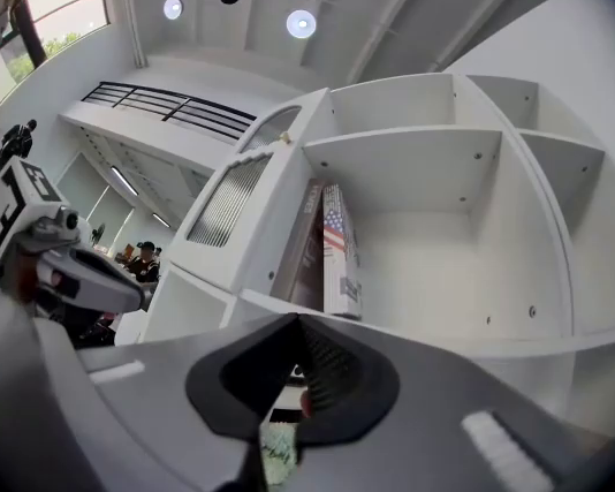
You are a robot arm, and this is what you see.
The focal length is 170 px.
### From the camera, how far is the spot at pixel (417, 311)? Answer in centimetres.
33 centimetres.

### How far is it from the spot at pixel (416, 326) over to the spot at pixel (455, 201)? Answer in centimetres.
30 centimetres.

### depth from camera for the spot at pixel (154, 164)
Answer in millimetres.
2112 millimetres.

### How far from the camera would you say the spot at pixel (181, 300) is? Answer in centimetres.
38 centimetres.

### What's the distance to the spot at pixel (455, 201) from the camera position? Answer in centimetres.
34 centimetres.

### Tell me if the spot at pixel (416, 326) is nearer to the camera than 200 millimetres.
Nope.

